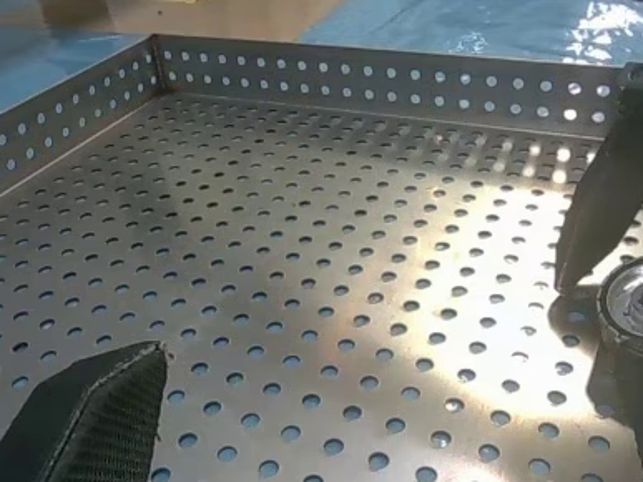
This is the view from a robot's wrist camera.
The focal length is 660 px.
Question: How far are the surface at (145, 122) and the surface at (17, 263) from each other? A rough figure will do. Tell me briefly.
Answer: Close to 6 inches.

Question: Tell me which of the surface at (230, 464) and the surface at (145, 122) sits nearer to the lens. Tell me briefly.
Answer: Should be the surface at (230, 464).

Question: Estimate how far from the lens the surface at (17, 263) is. A rough figure will do. Tell me briefly.
Answer: That's 12 inches.

Question: How much distance separates the camera from the surface at (329, 280)? A rough figure will do. Tell me briefly.
Answer: Roughly 11 inches from the viewpoint.

Question: The surface at (263, 334) nearer to the lens than the surface at (233, 137)? Reply YES or NO.
Answer: YES

